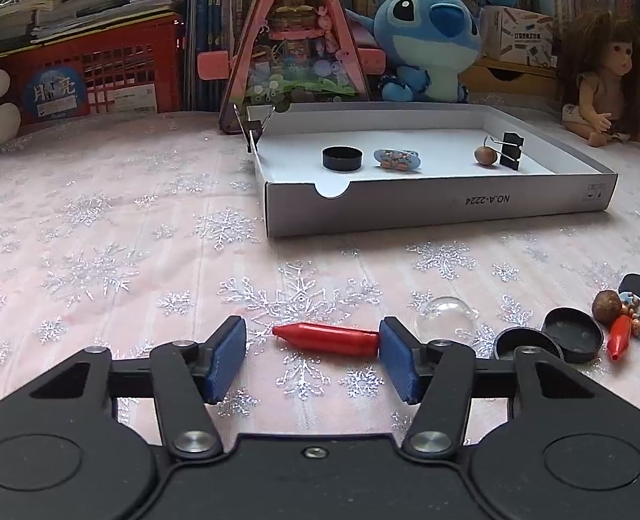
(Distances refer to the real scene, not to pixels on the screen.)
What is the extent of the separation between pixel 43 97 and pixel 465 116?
0.576 m

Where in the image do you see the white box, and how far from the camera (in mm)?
[425, 206], 246 mm

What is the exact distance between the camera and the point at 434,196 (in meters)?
0.242

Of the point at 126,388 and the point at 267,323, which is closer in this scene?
the point at 126,388

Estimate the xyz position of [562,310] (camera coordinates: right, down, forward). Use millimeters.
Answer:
(123, 28, 177)

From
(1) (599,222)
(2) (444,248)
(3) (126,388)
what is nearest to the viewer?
(3) (126,388)

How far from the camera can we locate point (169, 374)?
85 millimetres

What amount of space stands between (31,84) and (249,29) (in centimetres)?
33.5

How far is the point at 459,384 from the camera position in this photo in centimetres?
8.2

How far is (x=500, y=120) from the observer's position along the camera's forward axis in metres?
0.435

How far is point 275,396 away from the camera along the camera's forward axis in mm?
149

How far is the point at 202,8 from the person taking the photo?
1.442ft

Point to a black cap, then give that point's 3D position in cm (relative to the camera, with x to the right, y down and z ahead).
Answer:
(342, 158), at (1.8, -8.3, 32.1)

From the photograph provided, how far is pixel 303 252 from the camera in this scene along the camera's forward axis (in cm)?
22.9

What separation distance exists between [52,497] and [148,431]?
0.094 m

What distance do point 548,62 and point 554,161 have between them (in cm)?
35.6

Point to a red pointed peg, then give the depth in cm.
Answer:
(326,340), 16.6 cm

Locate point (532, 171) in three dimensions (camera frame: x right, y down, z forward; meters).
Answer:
(0.213, -0.084, 0.354)

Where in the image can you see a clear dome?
(447,314)

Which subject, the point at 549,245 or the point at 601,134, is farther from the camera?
the point at 601,134

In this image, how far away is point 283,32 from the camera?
40.3 cm
